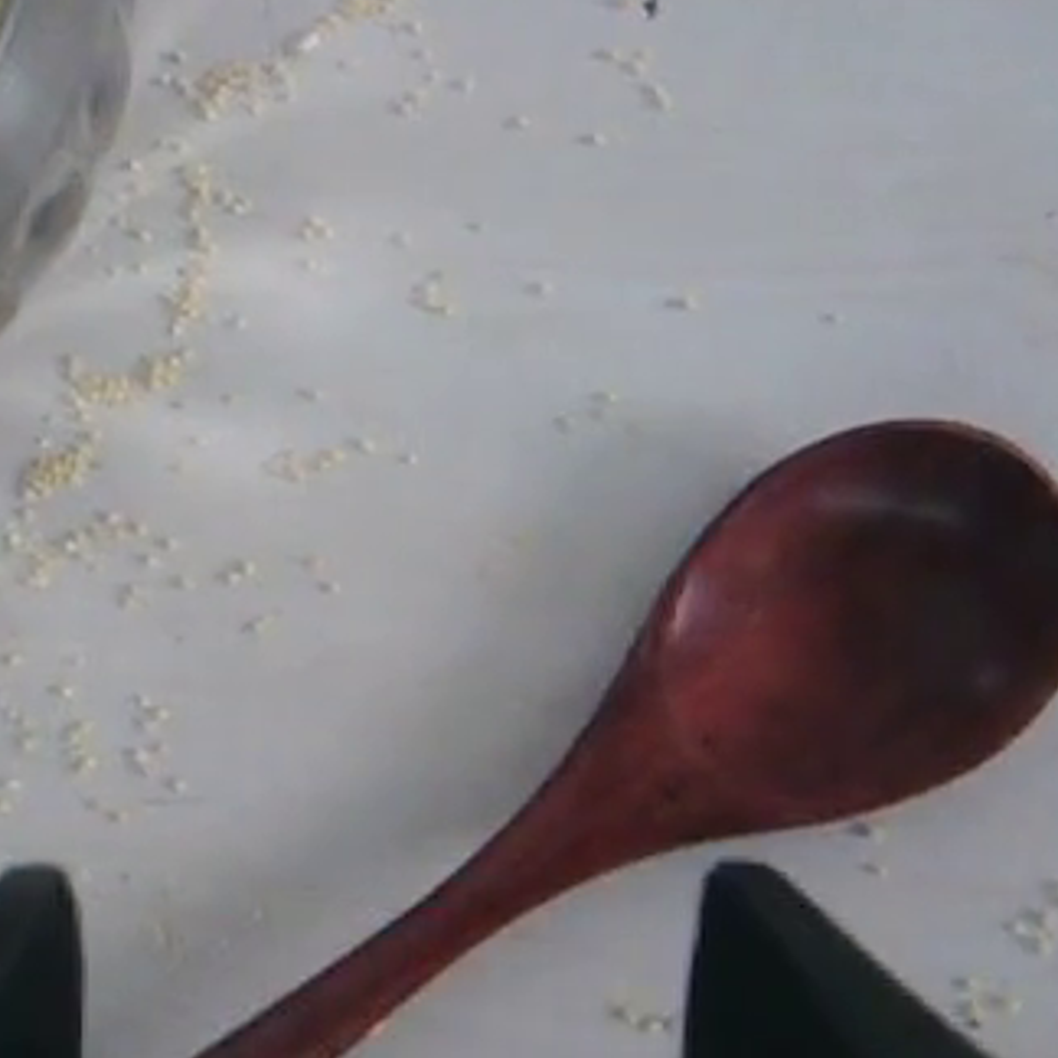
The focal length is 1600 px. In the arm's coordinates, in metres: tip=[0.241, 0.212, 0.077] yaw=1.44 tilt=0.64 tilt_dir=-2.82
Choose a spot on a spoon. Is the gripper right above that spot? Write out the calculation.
Spoon: pixel (876, 612)
Spot straight below the gripper: (586, 948)
Error right in the picture ~ 0.037 m
Error up in the picture ~ 0.039 m
Picture right, in the arm's axes = (cos(yaw), sin(yaw)) = (cos(1.44), sin(1.44)) = (0.130, 0.991)
Picture up, in the arm's axes = (-sin(yaw), cos(yaw)) = (-0.991, 0.130)
Move = error right * picture right + error up * picture up = 0.037 * (0.130, 0.991) + 0.039 * (-0.991, 0.130) = (-0.034, 0.042) m
New position = tip + move = (0.241, 0.212) + (-0.034, 0.042) = (0.207, 0.254) m
Length of the move = sqrt((-0.034)**2 + 0.042**2) = 0.054 m
Lined up (within 0.02 m)? 0.054 >= 0.02, so no
